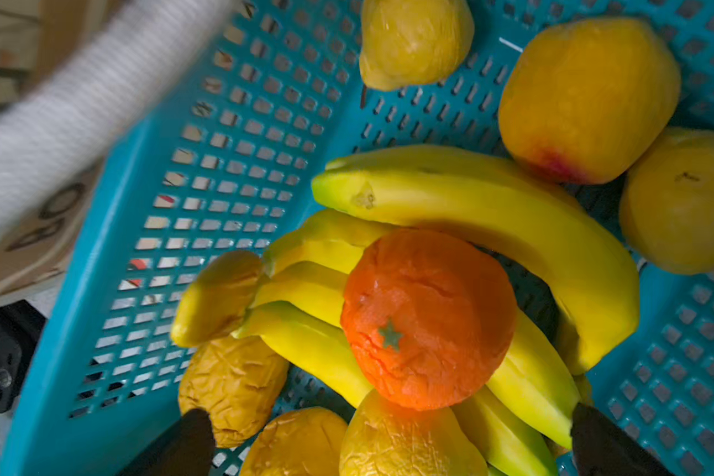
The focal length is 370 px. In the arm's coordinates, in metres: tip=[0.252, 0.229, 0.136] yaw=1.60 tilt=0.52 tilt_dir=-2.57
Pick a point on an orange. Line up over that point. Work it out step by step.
Orange: pixel (426, 317)
Where the gripper would land: (412, 370)
Error right in the image ≈ 0.005 m
Error up in the image ≈ 0.018 m
Image right, in the arm's axes = (cos(yaw), sin(yaw)) = (cos(1.60), sin(1.60)) = (-0.029, 1.000)
Image up, in the arm's axes = (-sin(yaw), cos(yaw)) = (-1.000, -0.029)
Move = error right × image right + error up × image up = 0.005 × (-0.029, 1.000) + 0.018 × (-1.000, -0.029) = (-0.018, 0.004) m
New position = tip + move = (0.252, 0.229) + (-0.018, 0.004) = (0.234, 0.233) m
Length of the move = √((-0.018)² + 0.004²) = 0.018 m
Lined up to begin with (within 0.02 m)? 0.018 < 0.02, so yes
